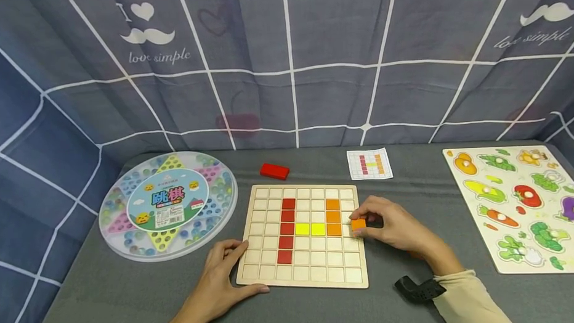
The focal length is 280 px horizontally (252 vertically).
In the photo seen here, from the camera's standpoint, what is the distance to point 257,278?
487 mm

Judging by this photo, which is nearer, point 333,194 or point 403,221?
point 403,221

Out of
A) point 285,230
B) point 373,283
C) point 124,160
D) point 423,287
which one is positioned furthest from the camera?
point 124,160

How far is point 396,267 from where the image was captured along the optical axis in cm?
47.9

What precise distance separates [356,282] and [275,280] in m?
0.135

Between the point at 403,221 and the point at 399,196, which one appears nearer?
the point at 403,221

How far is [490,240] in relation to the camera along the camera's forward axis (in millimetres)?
500

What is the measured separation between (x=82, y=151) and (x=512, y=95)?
0.875 meters

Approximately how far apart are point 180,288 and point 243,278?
0.370 feet

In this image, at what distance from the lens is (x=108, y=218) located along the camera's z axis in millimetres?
584

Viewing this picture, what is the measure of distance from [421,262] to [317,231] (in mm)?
184

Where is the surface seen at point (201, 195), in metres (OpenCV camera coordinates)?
(-0.178, 0.080, 0.597)

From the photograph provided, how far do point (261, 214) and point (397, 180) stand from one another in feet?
0.991

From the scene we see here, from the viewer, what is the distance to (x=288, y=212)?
56.9 cm

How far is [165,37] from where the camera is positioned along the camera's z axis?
1.532 ft

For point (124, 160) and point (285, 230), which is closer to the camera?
point (285, 230)

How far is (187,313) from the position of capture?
412 millimetres

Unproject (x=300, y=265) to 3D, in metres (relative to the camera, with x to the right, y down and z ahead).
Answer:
(0.024, 0.203, 0.496)

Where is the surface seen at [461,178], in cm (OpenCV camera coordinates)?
(36.2, 4.0, 58.7)

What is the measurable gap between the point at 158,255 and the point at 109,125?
13.24 inches

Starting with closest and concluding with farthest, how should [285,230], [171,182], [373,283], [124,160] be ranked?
[373,283] < [285,230] < [171,182] < [124,160]

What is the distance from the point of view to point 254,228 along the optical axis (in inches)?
21.73

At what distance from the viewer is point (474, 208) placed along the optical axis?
0.541 m
